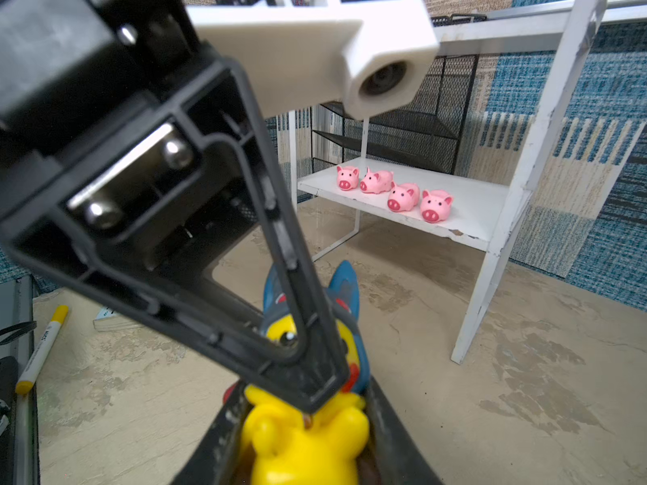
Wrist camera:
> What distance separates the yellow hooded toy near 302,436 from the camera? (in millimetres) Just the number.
67
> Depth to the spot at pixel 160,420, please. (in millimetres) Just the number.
282
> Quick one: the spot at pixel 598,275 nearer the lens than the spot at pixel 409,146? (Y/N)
Y
